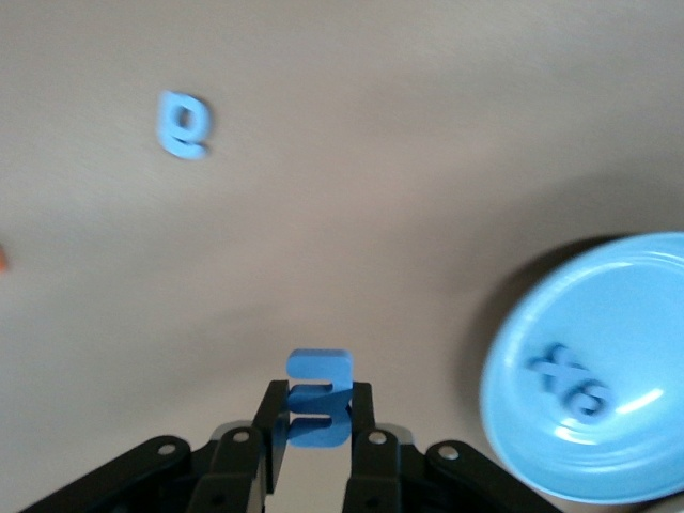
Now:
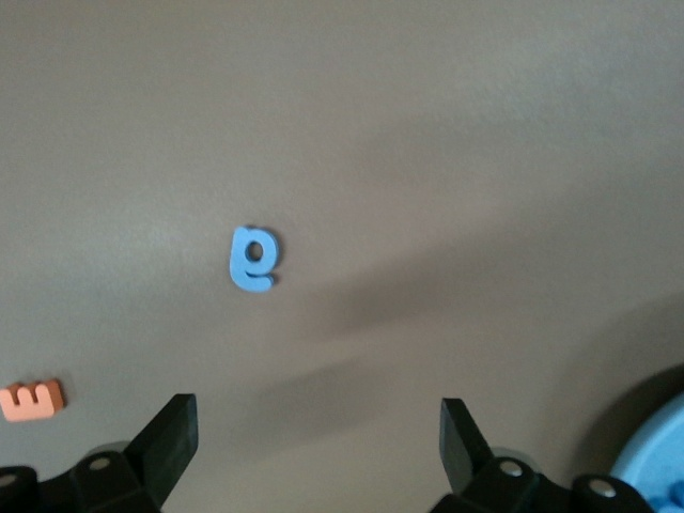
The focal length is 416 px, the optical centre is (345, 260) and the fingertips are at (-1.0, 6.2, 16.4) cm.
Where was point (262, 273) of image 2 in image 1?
[191, 140]
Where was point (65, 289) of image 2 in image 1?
out of view
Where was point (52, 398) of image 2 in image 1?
out of view
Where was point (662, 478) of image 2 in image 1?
[541, 341]
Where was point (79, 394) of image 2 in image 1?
[22, 258]
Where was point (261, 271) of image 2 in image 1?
[190, 139]
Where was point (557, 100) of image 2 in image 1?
out of view
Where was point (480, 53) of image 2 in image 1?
out of view
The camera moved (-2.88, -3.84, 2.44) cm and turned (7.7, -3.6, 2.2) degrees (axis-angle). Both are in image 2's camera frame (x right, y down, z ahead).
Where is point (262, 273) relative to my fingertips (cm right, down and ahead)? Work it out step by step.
In image 1: (191, 140)
Lens distortion: small
With the camera's turn undone = (191, 140) rotated by (-7.7, 3.6, -2.2) degrees = (221, 206)
Parallax in y = 206 − 273 = -67 px
Pixels from centre = 206 − 260 = -54 px
Depth = (focal length × move down − pixels from centre × move ahead) ÷ parallax = (416 × (-3.84) − (-54) × 2.44) ÷ (-67) = (-1597.44 − (-131.76)) ÷ (-67) = -1465.68 ÷ (-67) = 21.9 cm
Right of the camera = (x − centre x) × depth ÷ focal length = (262 − 345) × 21.9 ÷ 416 = -4.4 cm
Down from the camera = (y − centre y) × depth ÷ focal length = (273 − 260) × 21.9 ÷ 416 = 0.7 cm
From the fingertips = (right, down, depth) − fingertips = (-4.4, 0.7, 21.9) − (-1.0, 6.2, 16.4) = (-3.4, -5.5, 5.5) cm
Between the fingers? no
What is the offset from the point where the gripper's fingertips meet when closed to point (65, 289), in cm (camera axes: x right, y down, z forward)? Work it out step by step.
In image 1: out of view, so can't triangulate
Estimated depth ≈ 23.4 cm
Right of the camera ≈ -15.9 cm
Down from the camera ≈ 1.6 cm
From the fingertips = (right, down, depth) − fingertips = (-15.9, 1.6, 23.4) − (-1.0, 6.2, 16.4) = (-14.9, -4.6, 7.0) cm
Between the fingers? no
